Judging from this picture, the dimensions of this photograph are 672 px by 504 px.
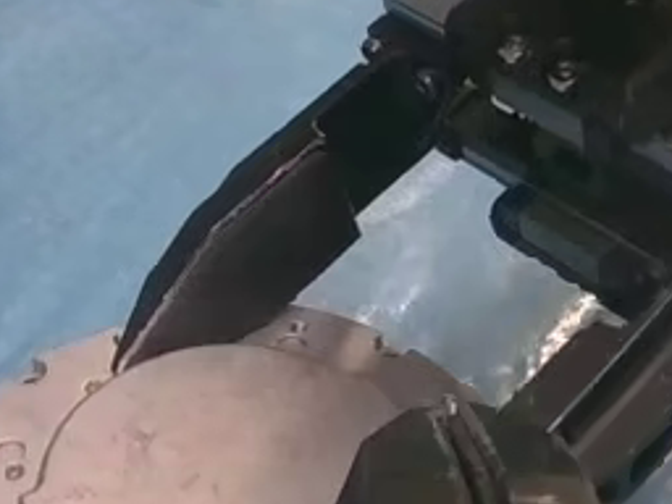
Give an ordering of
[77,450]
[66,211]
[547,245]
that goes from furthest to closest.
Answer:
[66,211] > [547,245] > [77,450]

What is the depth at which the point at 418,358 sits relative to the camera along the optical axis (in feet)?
0.567

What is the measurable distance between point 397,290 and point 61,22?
0.530 ft

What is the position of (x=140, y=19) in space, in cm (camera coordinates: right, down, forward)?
(-6.4, -7.6, 34.6)

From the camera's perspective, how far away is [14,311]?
23.7 centimetres

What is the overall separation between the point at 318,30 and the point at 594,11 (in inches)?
8.00

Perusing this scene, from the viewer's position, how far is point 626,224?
0.171m

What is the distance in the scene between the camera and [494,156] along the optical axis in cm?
18.5

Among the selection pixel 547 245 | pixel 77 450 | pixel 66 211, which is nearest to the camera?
pixel 77 450

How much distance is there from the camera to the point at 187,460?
0.147 m

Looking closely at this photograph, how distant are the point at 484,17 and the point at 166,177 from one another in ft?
0.453

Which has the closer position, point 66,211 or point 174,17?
point 66,211

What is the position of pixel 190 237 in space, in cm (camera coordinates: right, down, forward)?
(-2.3, -0.2, 16.7)

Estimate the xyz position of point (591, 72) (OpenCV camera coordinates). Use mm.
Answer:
(36, -25, 149)

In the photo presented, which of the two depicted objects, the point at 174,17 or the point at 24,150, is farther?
the point at 174,17

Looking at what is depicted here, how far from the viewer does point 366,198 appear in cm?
18.6

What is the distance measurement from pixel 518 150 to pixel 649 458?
0.065 metres

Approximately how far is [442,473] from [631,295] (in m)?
0.099

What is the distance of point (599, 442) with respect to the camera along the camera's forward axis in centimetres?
13.0

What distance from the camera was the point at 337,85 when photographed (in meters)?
0.178

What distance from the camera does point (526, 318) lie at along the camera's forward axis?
245 mm

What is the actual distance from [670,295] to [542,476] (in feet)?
0.222
